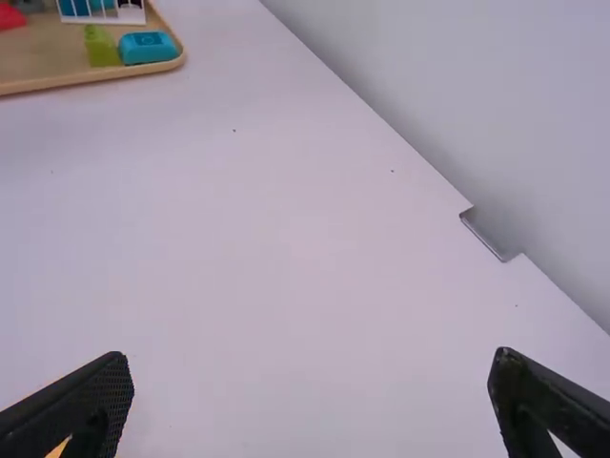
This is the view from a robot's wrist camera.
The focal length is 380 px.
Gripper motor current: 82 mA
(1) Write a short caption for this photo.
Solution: Mostly bare white table, seen from a gripper
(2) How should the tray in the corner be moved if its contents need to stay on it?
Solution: Keep it level and move it slowly so the items on it don't slide or tip.
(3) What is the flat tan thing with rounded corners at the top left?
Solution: A tray
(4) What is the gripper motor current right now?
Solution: The gripper motor current is 82 mA.
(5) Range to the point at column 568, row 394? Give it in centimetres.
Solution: 6.8 centimeters
